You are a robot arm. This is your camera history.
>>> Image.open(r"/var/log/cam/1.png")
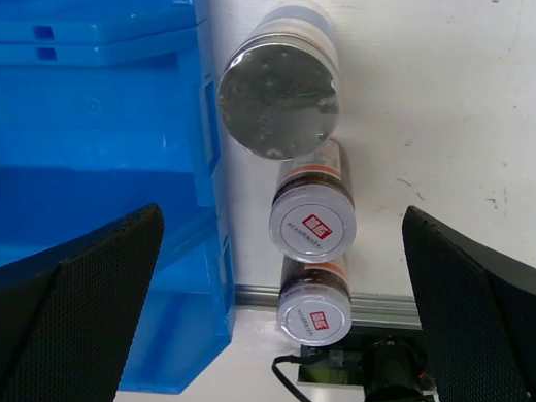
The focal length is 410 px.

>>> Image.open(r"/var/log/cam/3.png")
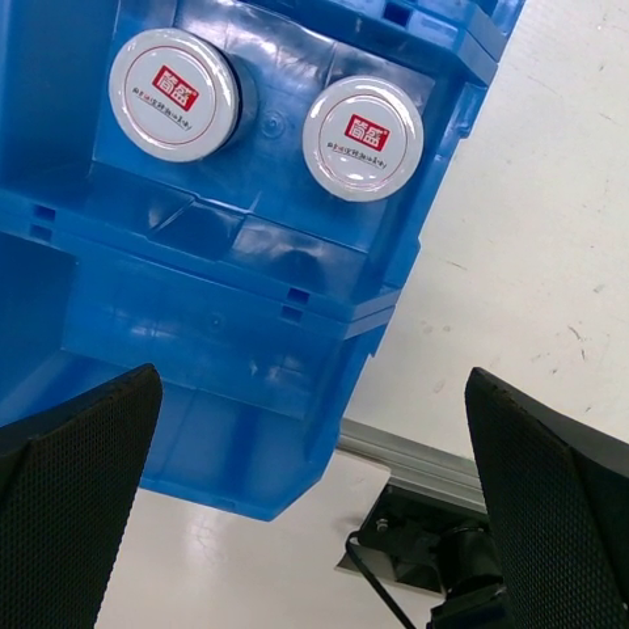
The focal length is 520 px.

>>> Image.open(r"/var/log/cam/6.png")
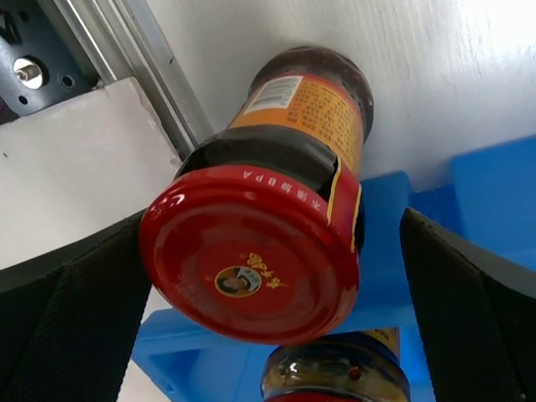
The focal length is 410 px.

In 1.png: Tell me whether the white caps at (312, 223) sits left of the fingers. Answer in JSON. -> {"value": false}
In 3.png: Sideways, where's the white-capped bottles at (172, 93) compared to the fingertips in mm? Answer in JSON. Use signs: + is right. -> {"right_mm": -73}
